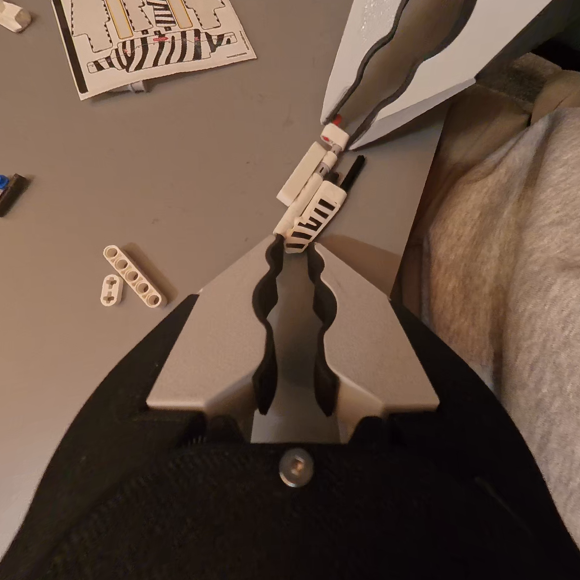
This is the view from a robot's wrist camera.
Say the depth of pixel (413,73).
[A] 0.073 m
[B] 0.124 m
B
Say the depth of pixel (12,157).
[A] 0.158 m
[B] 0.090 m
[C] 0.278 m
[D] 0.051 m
A
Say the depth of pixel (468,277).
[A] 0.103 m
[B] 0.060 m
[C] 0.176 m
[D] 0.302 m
C
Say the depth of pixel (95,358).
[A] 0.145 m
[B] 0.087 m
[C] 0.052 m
A
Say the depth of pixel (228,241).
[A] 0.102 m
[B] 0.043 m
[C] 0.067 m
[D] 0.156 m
D
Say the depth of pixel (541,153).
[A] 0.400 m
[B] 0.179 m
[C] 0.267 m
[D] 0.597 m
B
